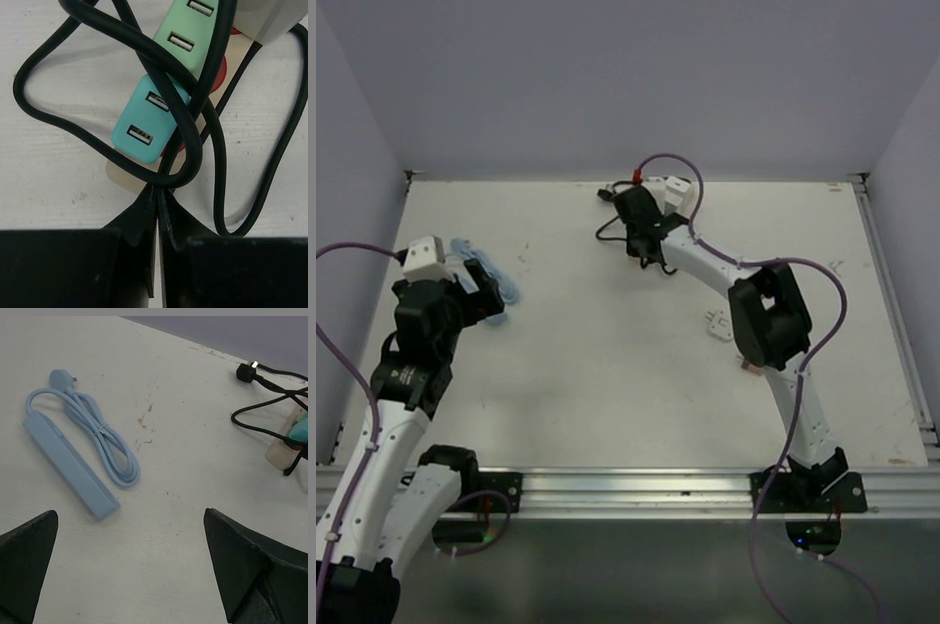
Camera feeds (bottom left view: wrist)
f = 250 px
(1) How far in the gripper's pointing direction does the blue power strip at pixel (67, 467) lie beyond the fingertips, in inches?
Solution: Around 5.9 inches
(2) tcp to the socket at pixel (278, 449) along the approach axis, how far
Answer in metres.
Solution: Around 0.244 metres
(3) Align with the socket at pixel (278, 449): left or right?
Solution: Right
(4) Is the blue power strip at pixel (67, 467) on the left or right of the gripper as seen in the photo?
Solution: Left
